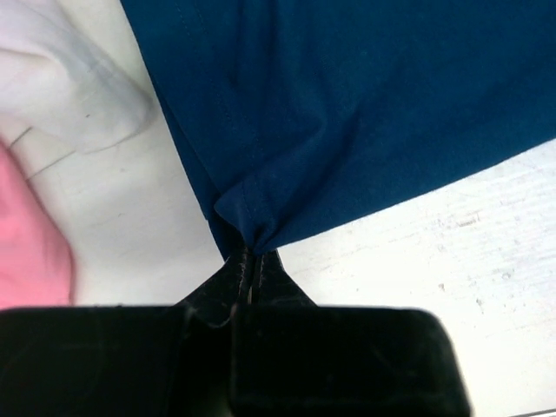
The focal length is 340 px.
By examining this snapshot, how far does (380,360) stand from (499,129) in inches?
6.00

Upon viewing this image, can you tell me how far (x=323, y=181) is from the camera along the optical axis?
158 millimetres

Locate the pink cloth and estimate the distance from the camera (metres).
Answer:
(30, 234), 0.175 metres

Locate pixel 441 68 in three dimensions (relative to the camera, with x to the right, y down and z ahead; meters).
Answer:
(0.071, -0.060, 0.140)

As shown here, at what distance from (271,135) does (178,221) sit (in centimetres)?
6.7

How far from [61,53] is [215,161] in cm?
7.0

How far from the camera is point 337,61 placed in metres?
0.14

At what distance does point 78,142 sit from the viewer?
0.431ft

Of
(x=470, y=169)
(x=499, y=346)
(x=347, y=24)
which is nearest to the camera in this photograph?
(x=347, y=24)

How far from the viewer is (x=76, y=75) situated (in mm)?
118

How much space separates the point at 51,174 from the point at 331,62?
0.14 meters

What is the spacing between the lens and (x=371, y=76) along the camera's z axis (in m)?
0.14

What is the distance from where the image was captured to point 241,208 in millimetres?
153

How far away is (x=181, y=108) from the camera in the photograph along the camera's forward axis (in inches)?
5.83

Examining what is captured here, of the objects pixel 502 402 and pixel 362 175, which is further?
pixel 502 402

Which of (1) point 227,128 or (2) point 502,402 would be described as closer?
(1) point 227,128

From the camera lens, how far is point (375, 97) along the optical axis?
5.75 inches

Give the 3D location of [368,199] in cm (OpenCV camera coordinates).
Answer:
(4.6, -0.6, 15.9)
